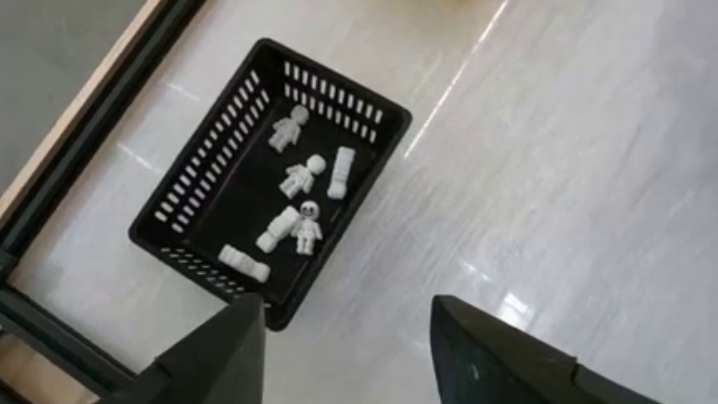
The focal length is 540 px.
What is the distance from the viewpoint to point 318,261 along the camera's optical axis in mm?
309

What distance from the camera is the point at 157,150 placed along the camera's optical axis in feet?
1.257

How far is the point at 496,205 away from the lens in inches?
14.84

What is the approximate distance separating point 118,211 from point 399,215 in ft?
0.654

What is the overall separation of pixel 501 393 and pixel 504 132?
33.3 cm

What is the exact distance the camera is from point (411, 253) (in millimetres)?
367

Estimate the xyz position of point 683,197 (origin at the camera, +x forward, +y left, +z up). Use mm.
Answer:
(381, -214, 3)

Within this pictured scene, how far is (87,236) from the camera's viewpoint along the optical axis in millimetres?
365

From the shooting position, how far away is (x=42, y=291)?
35.3 centimetres

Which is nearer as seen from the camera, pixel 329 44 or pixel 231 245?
pixel 231 245

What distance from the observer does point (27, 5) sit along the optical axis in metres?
1.386

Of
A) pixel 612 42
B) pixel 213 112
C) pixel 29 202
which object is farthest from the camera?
pixel 612 42

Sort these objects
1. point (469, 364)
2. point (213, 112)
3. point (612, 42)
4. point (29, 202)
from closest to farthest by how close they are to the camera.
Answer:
point (469, 364)
point (213, 112)
point (29, 202)
point (612, 42)

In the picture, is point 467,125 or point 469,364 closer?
point 469,364

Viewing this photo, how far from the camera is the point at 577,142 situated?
0.390m

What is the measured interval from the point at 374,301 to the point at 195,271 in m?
0.120

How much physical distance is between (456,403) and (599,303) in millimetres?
302

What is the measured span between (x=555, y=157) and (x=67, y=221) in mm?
348

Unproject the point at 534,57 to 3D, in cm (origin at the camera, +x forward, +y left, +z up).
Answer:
(40.7, -12.4, 10.4)

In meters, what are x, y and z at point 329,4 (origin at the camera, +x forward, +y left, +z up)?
(0.417, 0.023, 0.151)

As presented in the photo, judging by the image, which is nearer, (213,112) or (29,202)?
(213,112)

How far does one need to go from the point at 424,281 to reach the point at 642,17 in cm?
25.1

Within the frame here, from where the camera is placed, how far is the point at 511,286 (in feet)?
1.190
